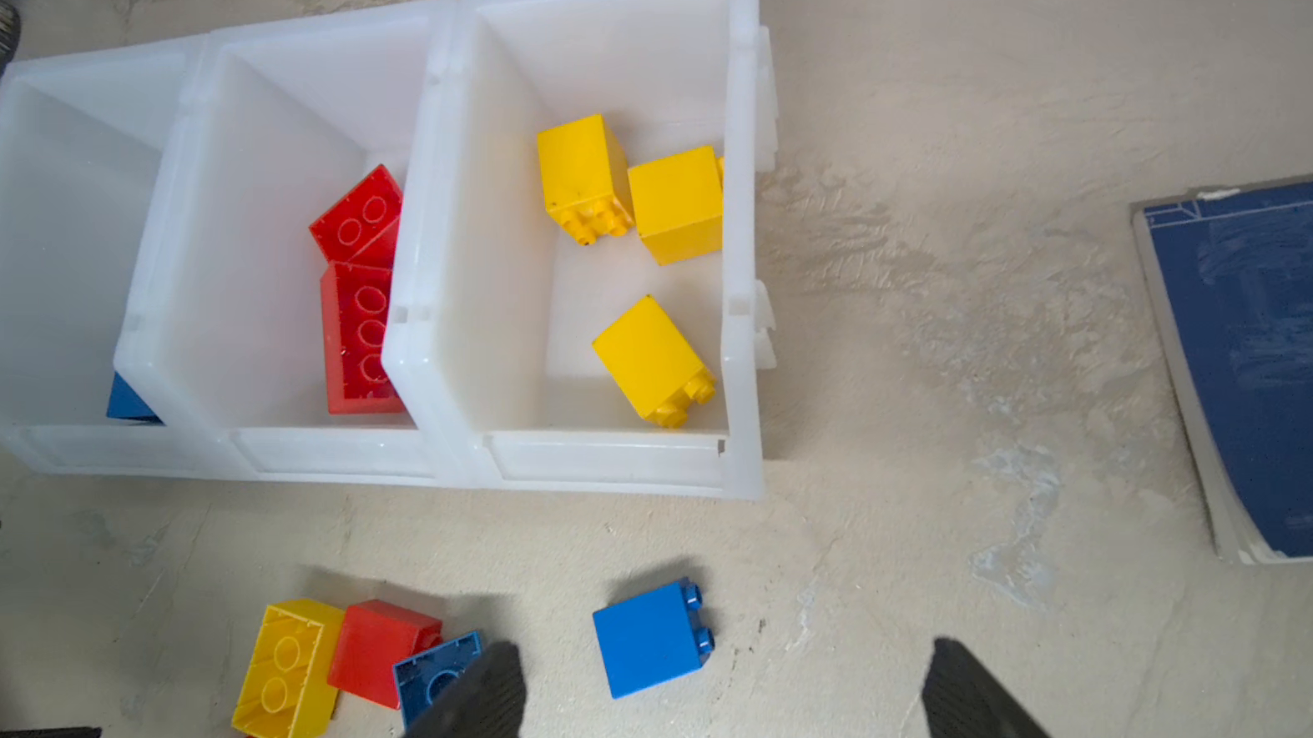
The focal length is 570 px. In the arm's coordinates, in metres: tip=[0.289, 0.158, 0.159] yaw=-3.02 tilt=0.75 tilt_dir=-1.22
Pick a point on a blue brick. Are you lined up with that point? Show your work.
Blue brick: at (648, 640)
Spot straight below the gripper: (791, 586)
Error right in the picture ≈ -0.056 m
Error up in the picture ≈ -0.019 m
Picture right, in the arm's axes = (cos(yaw), sin(yaw)) = (cos(-3.02), sin(-3.02)) = (-0.993, -0.121)
Picture up, in the arm's axes = (-sin(yaw), cos(yaw)) = (0.121, -0.993)
Move = error right × picture right + error up × picture up = -0.056 × (-0.993, -0.121) + (-0.019) × (0.121, -0.993) = (0.053, 0.026) m
New position = tip + move = (0.289, 0.158) + (0.053, 0.026) = (0.342, 0.184) m
Length of the move = √(0.053² + 0.026²) = 0.059 m
Lined up (within 0.02 m)? 0.059 ≥ 0.02, so no
